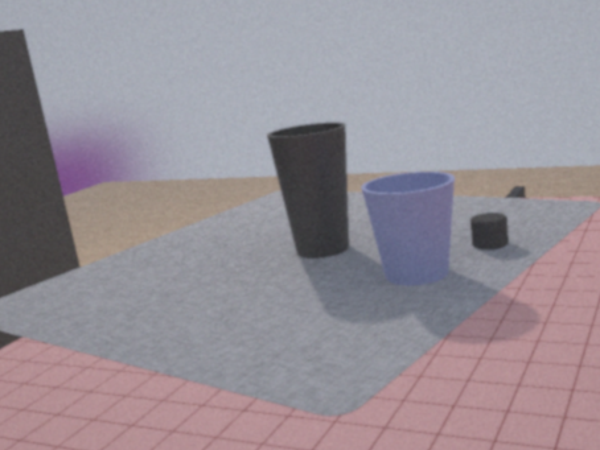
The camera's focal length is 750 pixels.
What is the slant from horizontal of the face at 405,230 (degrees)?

About 82 degrees

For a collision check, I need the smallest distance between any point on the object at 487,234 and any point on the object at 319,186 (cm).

About 11 centimetres

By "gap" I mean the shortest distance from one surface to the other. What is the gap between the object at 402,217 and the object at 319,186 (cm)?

About 6 centimetres

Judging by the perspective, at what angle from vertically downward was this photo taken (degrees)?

About 75 degrees

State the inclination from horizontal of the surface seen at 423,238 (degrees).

About 82 degrees

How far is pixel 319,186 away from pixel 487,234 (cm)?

About 15 centimetres

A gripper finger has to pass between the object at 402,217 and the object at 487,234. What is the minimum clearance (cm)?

About 4 centimetres

